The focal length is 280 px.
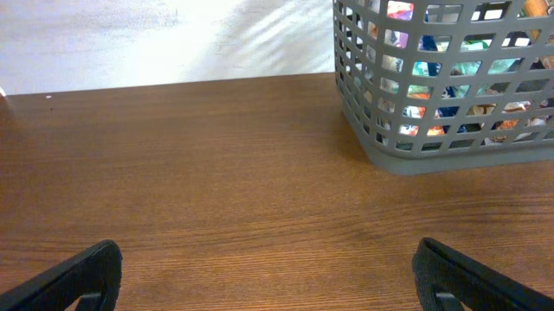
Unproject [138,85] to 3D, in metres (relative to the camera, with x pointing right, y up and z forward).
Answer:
(-0.299, 0.152, 0.603)

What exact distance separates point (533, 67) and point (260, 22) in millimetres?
430

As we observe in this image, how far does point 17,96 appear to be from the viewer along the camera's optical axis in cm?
59.4

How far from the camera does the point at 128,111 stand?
0.51 metres

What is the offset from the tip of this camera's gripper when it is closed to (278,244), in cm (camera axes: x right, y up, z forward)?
(0.2, -5.4, 18.4)

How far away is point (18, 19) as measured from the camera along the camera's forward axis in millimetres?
517

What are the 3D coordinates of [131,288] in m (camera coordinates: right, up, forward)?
(-0.046, -0.041, 0.087)

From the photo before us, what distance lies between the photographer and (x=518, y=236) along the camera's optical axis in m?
0.27

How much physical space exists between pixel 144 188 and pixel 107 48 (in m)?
0.37

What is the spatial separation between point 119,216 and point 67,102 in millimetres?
385

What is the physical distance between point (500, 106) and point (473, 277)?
28.5 centimetres

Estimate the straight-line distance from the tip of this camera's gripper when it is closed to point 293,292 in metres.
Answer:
0.17

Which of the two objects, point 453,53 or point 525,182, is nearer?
point 453,53

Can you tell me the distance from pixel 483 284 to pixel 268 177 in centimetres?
29.8

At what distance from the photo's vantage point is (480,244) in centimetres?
26.8

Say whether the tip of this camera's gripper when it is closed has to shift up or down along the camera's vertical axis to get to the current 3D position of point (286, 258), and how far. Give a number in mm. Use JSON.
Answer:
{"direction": "down", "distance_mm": 64}

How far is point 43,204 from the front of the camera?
13.30 inches

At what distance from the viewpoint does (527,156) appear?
348 mm

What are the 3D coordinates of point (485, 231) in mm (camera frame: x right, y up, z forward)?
(207, -76, 278)

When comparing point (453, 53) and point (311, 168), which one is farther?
point (311, 168)

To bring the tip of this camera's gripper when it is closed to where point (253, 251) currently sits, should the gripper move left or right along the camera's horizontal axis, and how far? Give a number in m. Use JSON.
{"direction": "left", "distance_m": 0.023}

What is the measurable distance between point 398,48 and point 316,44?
36.0 cm

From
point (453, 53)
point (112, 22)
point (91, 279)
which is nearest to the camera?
point (91, 279)

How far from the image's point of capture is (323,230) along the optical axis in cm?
29.0

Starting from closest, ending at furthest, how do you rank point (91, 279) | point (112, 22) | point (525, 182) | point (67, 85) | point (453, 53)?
point (91, 279) → point (453, 53) → point (525, 182) → point (112, 22) → point (67, 85)

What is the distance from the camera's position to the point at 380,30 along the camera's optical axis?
248mm

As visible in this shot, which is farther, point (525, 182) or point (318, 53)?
point (318, 53)
